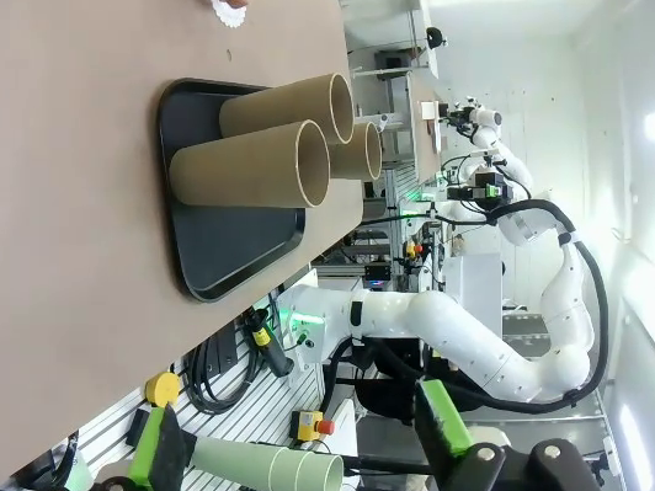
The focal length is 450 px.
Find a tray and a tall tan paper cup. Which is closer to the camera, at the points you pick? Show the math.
Tray: pixel (222, 245), depth ≈ 55.6 cm
Tall tan paper cup: pixel (320, 100), depth ≈ 48.6 cm
Depths: 48.6 < 55.6
Answer: tall tan paper cup
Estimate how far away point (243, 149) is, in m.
0.422
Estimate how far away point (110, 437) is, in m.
0.540
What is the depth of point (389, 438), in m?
3.656
